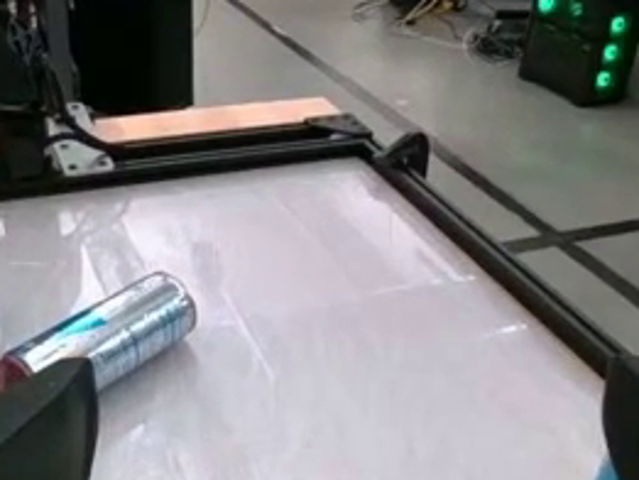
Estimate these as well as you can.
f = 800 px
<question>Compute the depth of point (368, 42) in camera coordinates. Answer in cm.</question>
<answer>463.2 cm.</answer>
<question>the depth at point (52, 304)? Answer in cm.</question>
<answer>62.2 cm.</answer>
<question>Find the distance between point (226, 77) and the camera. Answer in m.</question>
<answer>3.939 m.</answer>
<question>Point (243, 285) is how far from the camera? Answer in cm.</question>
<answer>66.6 cm.</answer>
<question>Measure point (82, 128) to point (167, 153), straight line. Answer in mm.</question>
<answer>98 mm.</answer>
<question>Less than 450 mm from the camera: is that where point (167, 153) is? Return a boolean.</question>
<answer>False</answer>
